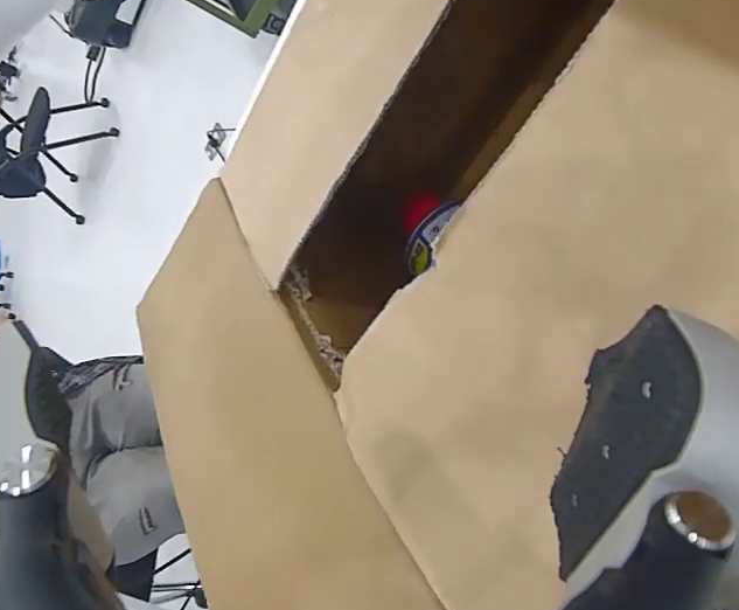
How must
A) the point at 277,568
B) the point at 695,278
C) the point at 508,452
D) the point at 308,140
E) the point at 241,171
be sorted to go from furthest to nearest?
the point at 241,171 → the point at 308,140 → the point at 277,568 → the point at 508,452 → the point at 695,278

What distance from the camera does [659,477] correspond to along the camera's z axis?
0.246ft

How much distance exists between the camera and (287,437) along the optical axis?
23.7cm

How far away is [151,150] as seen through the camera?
2.54 metres

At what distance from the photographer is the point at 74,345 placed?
2771 mm

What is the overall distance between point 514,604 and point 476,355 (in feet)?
0.23

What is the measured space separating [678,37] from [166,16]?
3.17 metres

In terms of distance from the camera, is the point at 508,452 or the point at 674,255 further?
the point at 508,452

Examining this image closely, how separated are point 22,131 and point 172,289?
3.14 m

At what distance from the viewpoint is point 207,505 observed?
0.886ft

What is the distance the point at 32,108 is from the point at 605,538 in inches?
136.73

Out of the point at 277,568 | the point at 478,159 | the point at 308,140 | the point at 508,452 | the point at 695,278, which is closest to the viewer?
the point at 695,278

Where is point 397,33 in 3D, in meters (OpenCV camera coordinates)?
(0.010, -0.112, 0.229)

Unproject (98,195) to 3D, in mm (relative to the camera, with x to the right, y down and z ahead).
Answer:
(-1517, -592, 2965)

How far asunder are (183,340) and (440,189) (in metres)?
0.21

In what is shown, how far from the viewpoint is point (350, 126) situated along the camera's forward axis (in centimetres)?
24.3

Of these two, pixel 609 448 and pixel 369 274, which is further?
pixel 369 274

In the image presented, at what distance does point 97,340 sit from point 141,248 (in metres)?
0.53

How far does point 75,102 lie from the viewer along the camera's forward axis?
331.1cm

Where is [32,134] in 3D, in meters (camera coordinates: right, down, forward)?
(-1.815, -0.900, 2.809)

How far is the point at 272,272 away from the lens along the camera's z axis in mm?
270

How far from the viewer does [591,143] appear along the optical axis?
156mm

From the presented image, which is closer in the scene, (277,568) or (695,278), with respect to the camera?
(695,278)
